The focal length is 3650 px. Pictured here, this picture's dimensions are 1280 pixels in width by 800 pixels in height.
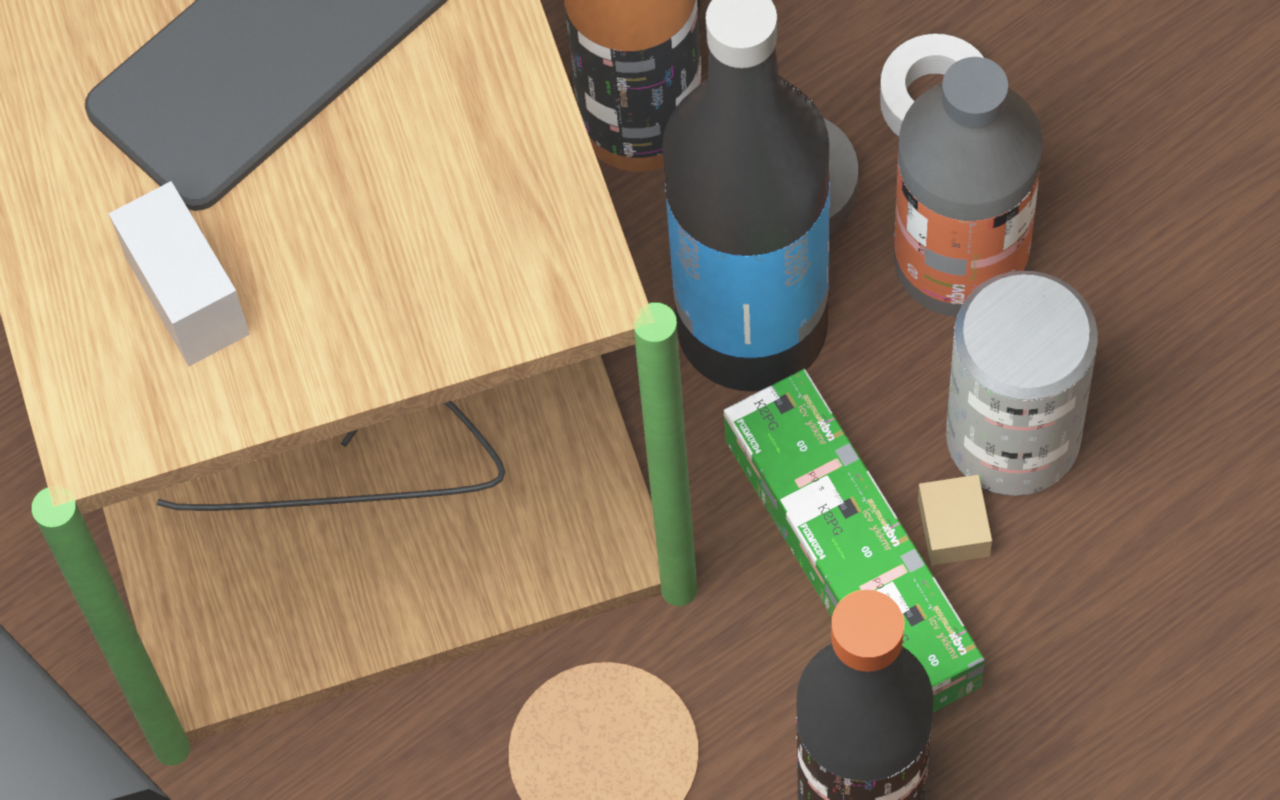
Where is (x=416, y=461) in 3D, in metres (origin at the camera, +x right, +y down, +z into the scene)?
(-0.110, 0.030, 1.787)

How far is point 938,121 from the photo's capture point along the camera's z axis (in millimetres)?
1698

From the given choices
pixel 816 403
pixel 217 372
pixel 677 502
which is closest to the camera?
pixel 217 372

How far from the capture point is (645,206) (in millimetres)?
1856

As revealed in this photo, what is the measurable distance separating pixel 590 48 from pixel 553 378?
0.17 m

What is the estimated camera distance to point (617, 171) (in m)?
1.86

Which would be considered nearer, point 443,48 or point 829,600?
point 443,48

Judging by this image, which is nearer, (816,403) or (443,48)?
(443,48)

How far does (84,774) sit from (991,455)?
69.8 centimetres

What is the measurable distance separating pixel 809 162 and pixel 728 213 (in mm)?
43

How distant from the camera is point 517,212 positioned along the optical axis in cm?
152.0

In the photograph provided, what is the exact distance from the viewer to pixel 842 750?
1.58m

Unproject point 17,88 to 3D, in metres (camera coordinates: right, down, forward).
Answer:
(-0.266, -0.133, 1.555)

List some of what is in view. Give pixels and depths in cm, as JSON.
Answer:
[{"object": "block", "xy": [180, 274], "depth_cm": 146.8}]

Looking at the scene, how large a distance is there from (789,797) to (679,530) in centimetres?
14.5

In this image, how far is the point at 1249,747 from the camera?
5.653 feet

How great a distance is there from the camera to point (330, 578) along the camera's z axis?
5.784 ft

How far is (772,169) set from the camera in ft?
5.33
